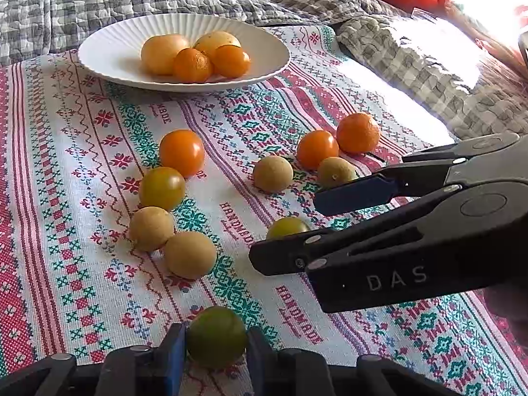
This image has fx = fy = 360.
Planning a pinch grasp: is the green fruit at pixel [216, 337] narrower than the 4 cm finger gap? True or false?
True
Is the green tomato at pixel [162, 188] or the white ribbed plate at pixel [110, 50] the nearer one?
The green tomato
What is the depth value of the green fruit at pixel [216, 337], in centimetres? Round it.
15 cm
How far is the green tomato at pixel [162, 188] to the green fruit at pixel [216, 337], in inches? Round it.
4 in
